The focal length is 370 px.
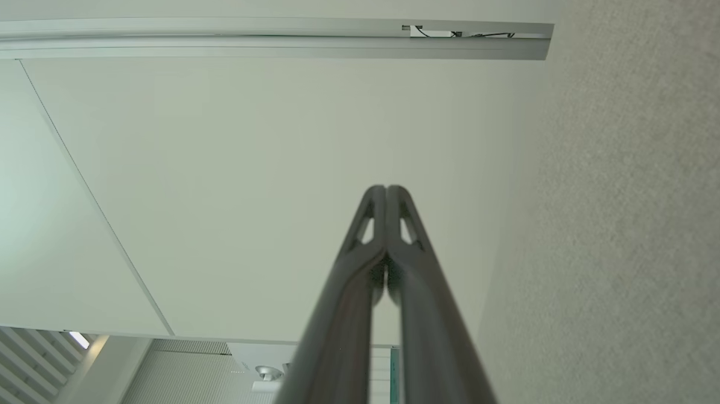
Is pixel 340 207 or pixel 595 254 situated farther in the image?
pixel 340 207

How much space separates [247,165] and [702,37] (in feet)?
2.61

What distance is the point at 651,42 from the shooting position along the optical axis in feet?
0.57

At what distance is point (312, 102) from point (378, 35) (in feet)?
0.60

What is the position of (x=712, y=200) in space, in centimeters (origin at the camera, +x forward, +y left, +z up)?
(14.1, -15.1, 0.0)

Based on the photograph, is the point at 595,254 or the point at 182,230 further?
the point at 182,230

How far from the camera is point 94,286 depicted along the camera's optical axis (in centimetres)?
112.7

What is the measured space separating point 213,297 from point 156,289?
17.5 cm

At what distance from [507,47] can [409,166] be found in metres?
0.31

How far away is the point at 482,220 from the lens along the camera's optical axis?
876 millimetres

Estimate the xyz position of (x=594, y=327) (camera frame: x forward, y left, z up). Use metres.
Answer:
(0.235, -0.156, -0.085)

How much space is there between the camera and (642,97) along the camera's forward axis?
0.18 meters

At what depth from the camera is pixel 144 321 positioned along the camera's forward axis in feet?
4.04

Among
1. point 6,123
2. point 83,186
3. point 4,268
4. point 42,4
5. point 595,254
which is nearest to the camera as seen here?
point 595,254

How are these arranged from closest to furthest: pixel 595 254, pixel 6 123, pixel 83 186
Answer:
pixel 595 254 → pixel 6 123 → pixel 83 186

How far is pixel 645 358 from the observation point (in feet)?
0.61

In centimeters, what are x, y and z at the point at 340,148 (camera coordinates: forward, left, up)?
(77.9, 4.0, 11.7)

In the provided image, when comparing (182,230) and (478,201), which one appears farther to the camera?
(182,230)

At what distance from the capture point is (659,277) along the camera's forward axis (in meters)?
0.17

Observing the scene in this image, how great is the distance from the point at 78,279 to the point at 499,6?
1.29 metres

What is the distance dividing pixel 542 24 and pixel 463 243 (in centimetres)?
55.0

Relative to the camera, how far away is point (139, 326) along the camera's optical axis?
1247 millimetres

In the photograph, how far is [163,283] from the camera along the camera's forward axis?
45.11 inches
